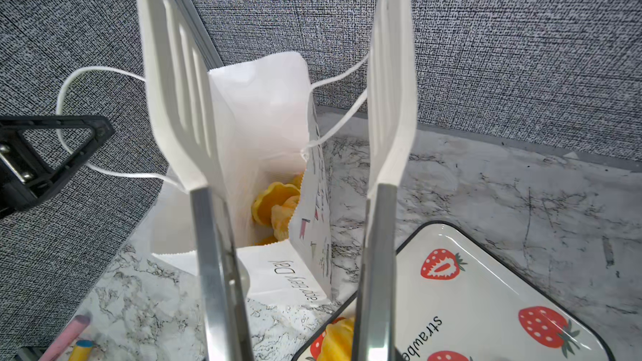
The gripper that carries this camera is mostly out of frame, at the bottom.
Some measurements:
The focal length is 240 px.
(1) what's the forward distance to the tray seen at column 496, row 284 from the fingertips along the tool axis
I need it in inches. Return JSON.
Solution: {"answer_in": 8.2}
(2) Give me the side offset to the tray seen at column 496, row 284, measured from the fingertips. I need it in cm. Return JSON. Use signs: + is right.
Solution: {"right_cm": 28.5}
